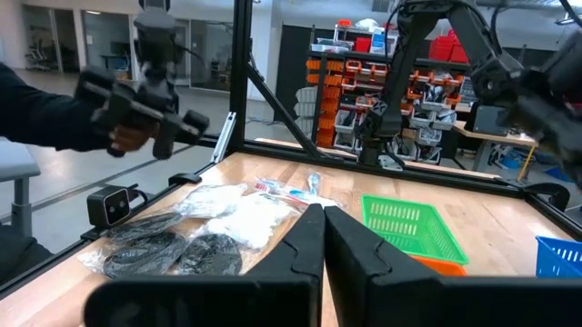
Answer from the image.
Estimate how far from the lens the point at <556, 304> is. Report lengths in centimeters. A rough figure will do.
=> approx. 3 centimeters
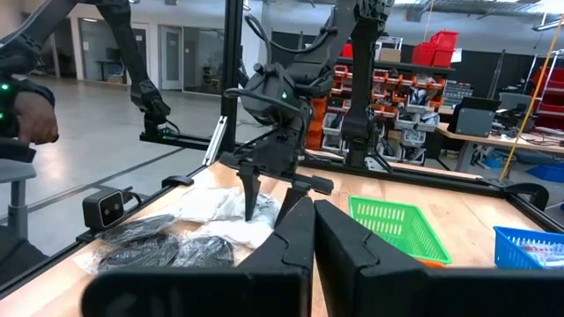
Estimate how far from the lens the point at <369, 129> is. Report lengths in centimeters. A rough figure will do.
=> approx. 71 centimeters
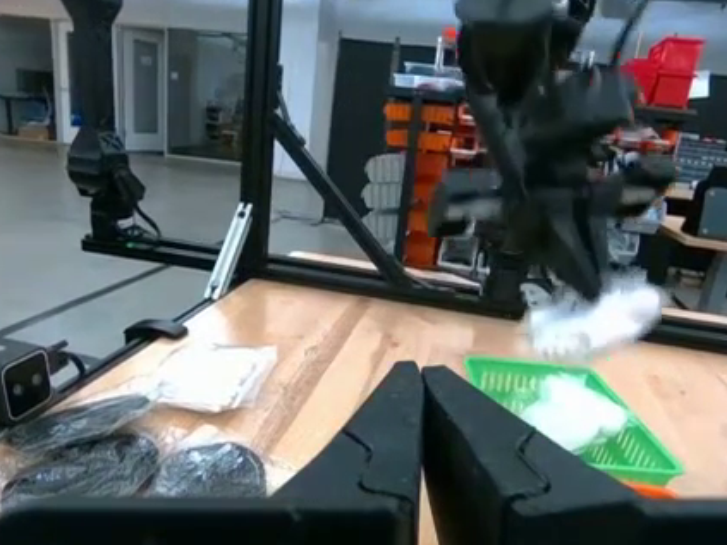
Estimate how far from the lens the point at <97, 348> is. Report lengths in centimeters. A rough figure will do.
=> approx. 247 centimeters
